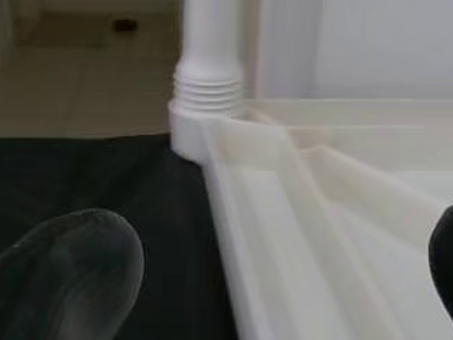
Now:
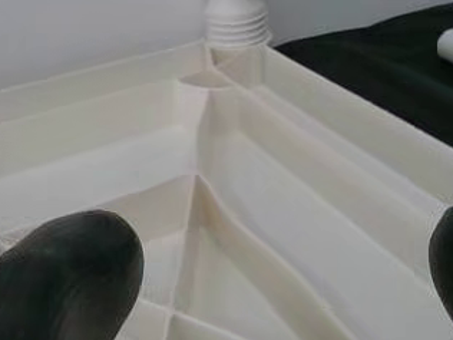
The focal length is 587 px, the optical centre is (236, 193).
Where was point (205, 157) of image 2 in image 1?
out of view
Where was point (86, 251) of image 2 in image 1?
on the gripper
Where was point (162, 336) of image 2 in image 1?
out of view
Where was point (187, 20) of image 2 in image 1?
out of view
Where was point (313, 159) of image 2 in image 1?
out of view
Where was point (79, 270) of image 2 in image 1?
on the gripper
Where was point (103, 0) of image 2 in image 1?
out of view
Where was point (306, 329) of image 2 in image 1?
out of view
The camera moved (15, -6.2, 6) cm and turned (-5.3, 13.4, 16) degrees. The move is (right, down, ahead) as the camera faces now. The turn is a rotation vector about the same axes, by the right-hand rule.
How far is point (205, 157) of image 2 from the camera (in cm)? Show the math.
Same point in image 1: out of view, so can't triangulate
Estimated depth ≈ 34.9 cm
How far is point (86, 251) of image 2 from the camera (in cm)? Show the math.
Same point in image 1: it moves with the camera, so can't triangulate
Estimated depth ≈ 8.4 cm
